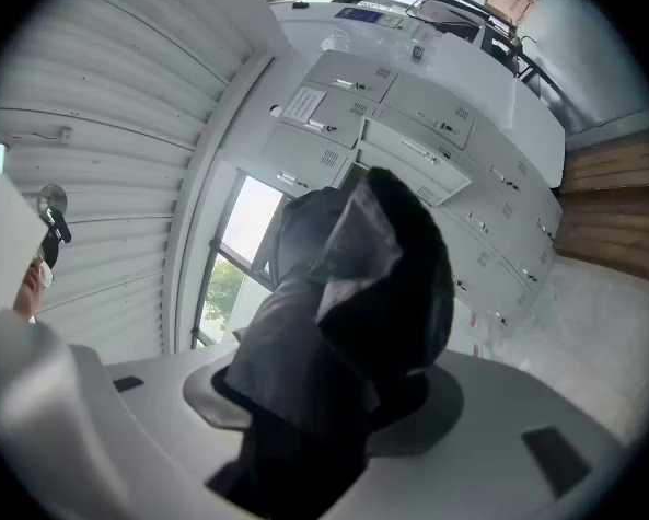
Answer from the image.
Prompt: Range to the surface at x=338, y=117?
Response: 24.6 inches

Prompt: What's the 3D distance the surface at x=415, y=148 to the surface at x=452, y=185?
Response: 7.3 inches

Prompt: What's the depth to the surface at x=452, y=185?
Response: 18.5 inches

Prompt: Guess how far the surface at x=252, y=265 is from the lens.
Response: 65.6 inches

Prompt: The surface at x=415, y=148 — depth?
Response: 17.6 inches

